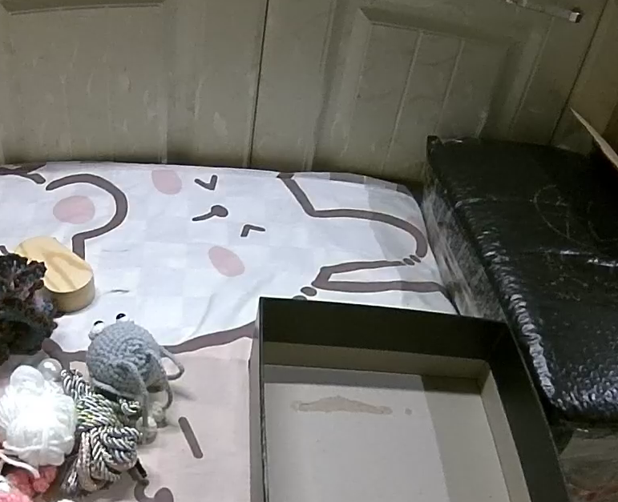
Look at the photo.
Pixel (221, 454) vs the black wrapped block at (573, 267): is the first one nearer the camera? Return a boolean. true
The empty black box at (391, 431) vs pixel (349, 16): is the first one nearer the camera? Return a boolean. true
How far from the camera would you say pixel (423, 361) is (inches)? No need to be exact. The depth is 18 in.
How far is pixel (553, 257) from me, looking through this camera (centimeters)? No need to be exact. 50 cm, roughly.
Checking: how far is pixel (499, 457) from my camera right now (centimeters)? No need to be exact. I'd say 42 cm.
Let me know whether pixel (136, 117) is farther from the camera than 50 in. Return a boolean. false
